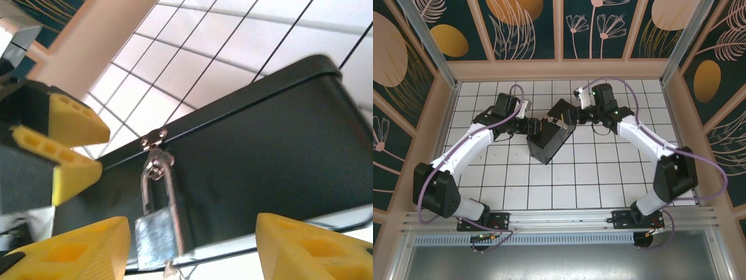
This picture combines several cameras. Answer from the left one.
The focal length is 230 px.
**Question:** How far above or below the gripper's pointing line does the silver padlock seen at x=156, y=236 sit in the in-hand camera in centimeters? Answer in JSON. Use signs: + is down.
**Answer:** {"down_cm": 2.7}

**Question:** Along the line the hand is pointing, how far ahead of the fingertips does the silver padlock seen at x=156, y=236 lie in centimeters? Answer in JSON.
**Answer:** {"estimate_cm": 1.9}

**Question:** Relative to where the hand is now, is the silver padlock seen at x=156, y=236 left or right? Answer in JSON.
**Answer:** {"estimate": "left"}

